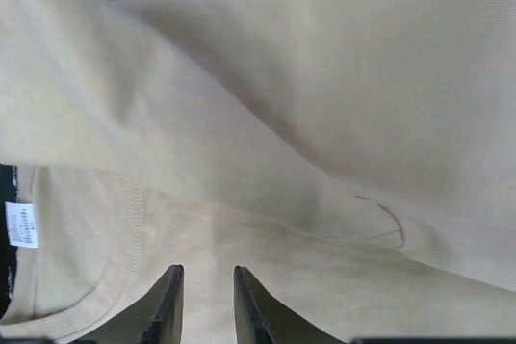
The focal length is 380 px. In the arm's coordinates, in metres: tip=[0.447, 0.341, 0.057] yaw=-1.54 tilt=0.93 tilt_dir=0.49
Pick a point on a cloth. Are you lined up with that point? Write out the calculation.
Cloth: pixel (316, 140)
Going straight down, the gripper lands at: (250, 261)
Gap right in the image: about 0.032 m
Gap up in the image: about 0.056 m
Image right, in the arm's axes = (cos(yaw), sin(yaw)) = (cos(-1.54), sin(-1.54)) = (0.031, -1.000)
Image up, in the arm's axes = (-sin(yaw), cos(yaw)) = (1.000, 0.031)
Move = gap right * image right + gap up * image up = 0.032 * (0.031, -1.000) + 0.056 * (1.000, 0.031) = (0.057, -0.030) m
Goal = tip + move = (0.447, 0.341) + (0.057, -0.030) = (0.504, 0.311) m
Length of the move = sqrt(0.057^2 + (-0.030)^2) = 0.064 m
Lined up (within 0.02 m)? 0.064 >= 0.02, so no
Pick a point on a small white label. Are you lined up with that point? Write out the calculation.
Small white label: pixel (20, 215)
Going straight down, the gripper lands at: (250, 261)
Gap right in the image: about -0.160 m
Gap up in the image: about 0.022 m
Image right, in the arm's axes = (cos(yaw), sin(yaw)) = (cos(-1.54), sin(-1.54)) = (0.031, -1.000)
Image up, in the arm's axes = (-sin(yaw), cos(yaw)) = (1.000, 0.031)
Move = gap right * image right + gap up * image up = -0.160 * (0.031, -1.000) + 0.022 * (1.000, 0.031) = (0.017, 0.161) m
Goal = tip + move = (0.447, 0.341) + (0.017, 0.161) = (0.464, 0.502) m
Length of the move = sqrt(0.017^2 + 0.161^2) = 0.162 m
Lined up (within 0.02 m)? 0.162 >= 0.02, so no
